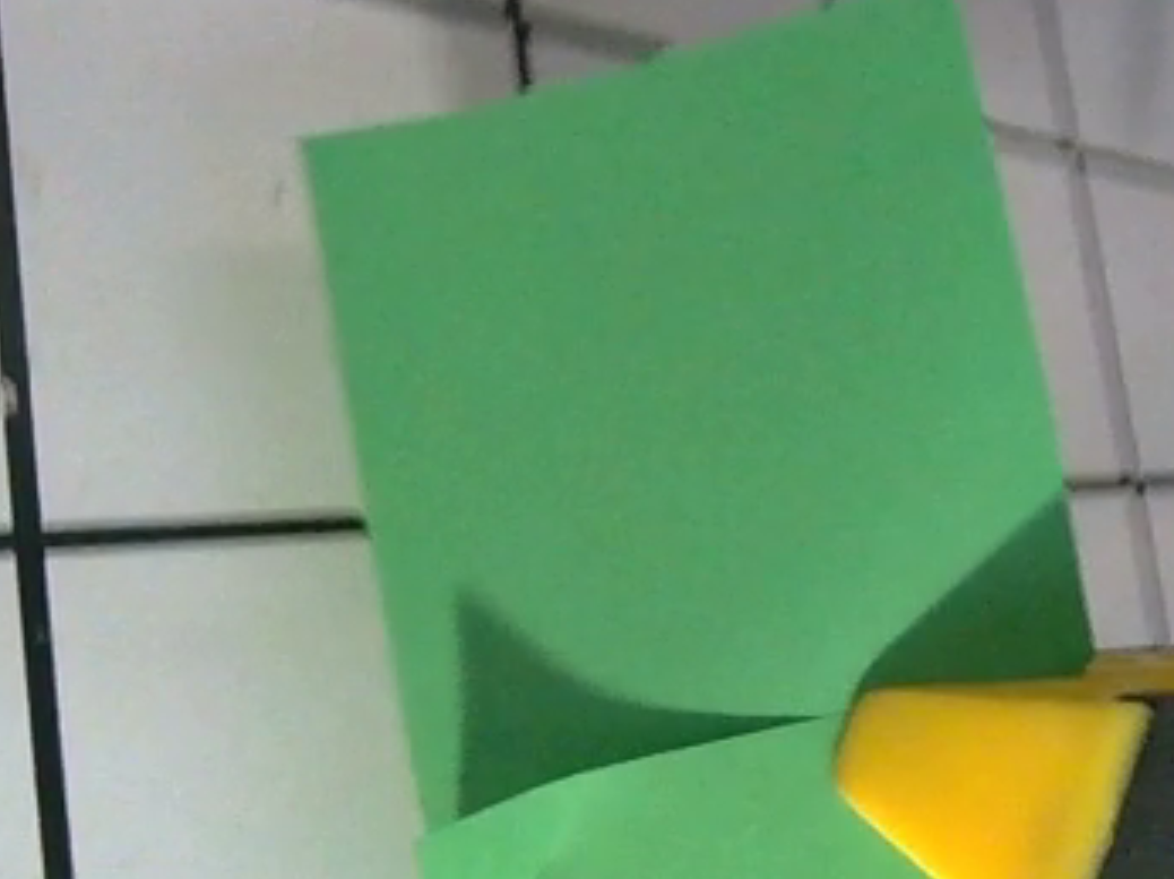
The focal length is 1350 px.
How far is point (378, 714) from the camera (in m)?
0.221
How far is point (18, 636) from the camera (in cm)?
18.8
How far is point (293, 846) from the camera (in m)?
0.208
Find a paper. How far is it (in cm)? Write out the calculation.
Position in the image: (683, 463)
Edges: (401, 709), (1081, 597)
Apparent size = √((1081 − 401)² + (709 − 597)²) = 689 px
Real size ≈ 9.4 cm
Distance from the camera = focal length × real size / apparent size = 1350 × 9.4 / 689 = 18.4 cm
